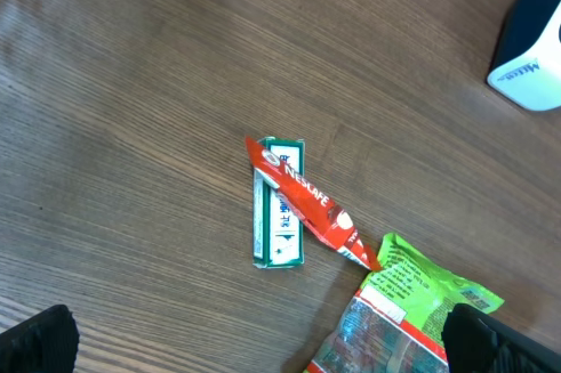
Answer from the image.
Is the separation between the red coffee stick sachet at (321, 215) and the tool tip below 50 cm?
Yes

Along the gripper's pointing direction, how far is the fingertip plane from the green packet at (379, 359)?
The green packet at (379, 359): 15 cm.

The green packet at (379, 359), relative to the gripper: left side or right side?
Right, that's it.

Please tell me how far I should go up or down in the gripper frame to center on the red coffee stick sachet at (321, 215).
Go 7 cm down.

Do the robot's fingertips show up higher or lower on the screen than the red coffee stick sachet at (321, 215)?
The robot's fingertips are lower in the image.

